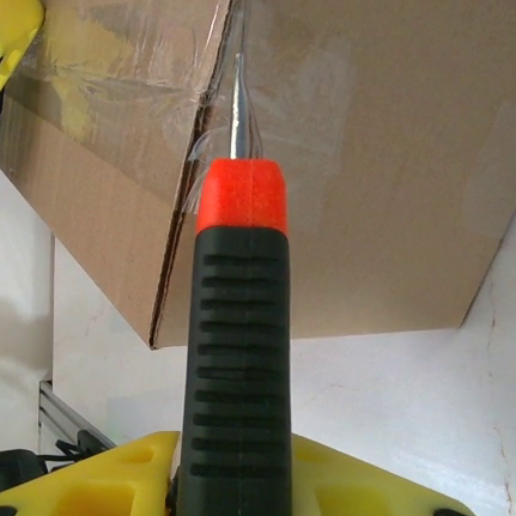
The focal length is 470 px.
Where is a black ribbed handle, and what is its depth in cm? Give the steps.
Pixel: (235, 478)
Edges: (186, 401), (289, 401)
Size in the image = 289 - 186 = 103 px
Actual size ~ 1.4 cm
Depth = focal length * actual size / size in the image = 470 * 1.4 / 103 = 6.4 cm
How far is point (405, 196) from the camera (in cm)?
16.7
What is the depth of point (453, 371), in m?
0.225
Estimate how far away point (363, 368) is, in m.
0.269
